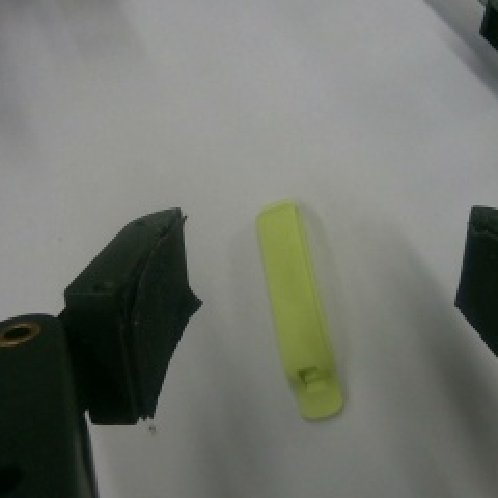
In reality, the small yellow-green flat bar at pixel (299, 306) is 1.5 centimeters wide.
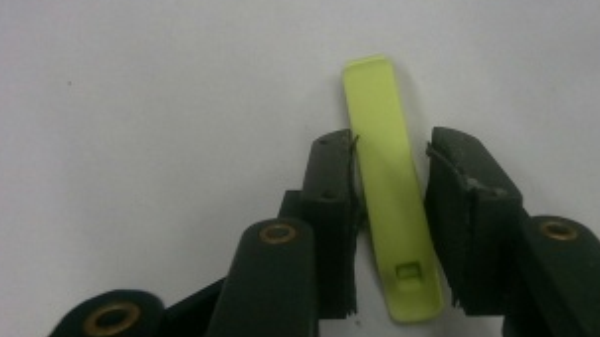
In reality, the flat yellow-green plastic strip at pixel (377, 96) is 1.2 centimeters wide.
